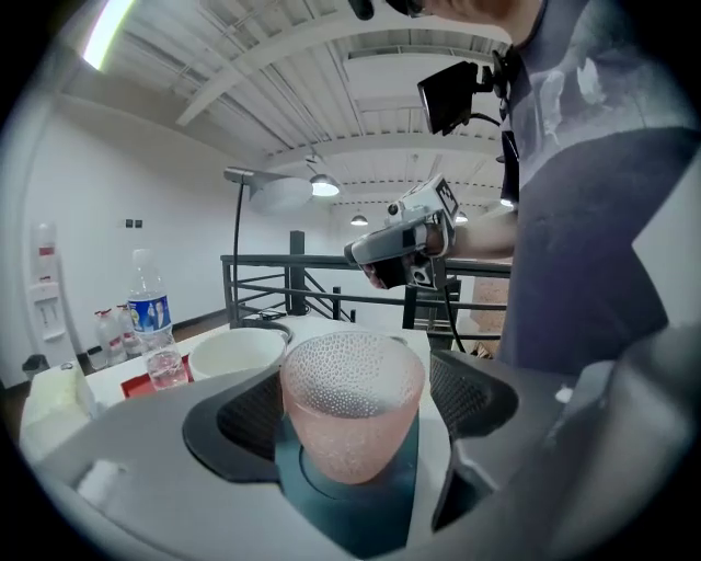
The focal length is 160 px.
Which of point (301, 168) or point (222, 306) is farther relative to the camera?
point (301, 168)

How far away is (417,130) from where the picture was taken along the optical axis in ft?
6.309

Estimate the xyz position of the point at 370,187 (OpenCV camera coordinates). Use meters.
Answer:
(0.403, -2.279, 3.962)

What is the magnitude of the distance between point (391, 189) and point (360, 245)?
4.357 m

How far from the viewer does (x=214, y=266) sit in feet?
6.696

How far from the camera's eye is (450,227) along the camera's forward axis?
19.8cm

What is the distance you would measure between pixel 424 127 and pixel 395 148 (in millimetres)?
538

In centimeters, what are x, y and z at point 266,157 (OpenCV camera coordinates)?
(-173.9, -235.1, 262.8)

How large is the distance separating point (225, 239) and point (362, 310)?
10.899ft

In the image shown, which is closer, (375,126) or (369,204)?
(375,126)

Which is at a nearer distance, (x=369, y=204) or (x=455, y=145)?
(x=455, y=145)

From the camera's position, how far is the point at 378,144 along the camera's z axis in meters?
2.117

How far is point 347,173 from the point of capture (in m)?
3.509

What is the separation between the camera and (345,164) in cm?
311.5

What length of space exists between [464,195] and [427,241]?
491.2 centimetres

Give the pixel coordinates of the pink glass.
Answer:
(354, 405)

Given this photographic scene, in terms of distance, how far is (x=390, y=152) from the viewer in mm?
2211

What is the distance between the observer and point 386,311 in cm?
404.0
